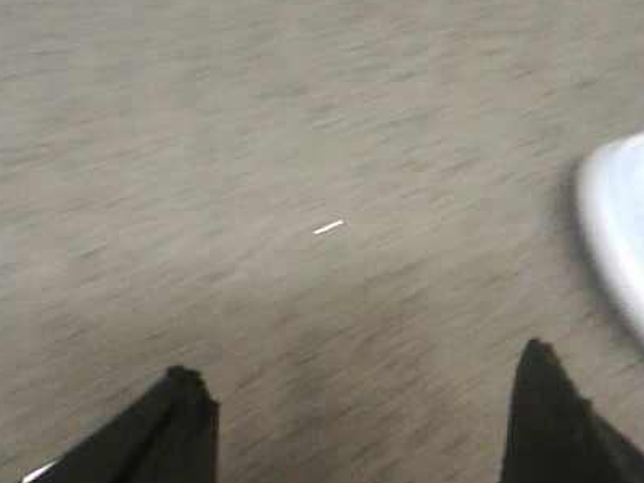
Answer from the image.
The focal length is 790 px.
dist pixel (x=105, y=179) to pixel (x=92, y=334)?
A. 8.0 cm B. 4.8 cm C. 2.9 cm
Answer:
B
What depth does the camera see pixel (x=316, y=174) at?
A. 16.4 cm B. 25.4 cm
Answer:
B
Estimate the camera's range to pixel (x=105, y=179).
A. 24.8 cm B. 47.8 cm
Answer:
A
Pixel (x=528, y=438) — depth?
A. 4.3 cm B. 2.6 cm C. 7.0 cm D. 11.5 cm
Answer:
D
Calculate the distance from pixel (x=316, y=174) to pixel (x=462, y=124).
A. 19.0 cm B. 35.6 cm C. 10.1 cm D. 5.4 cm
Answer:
D
